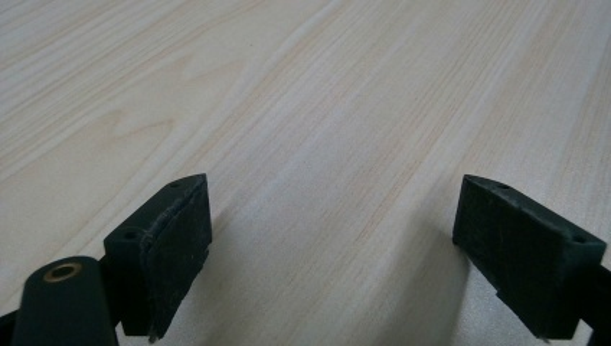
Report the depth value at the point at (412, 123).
127 mm

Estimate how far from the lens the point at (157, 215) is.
67 mm

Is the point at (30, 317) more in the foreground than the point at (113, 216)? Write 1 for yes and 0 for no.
1

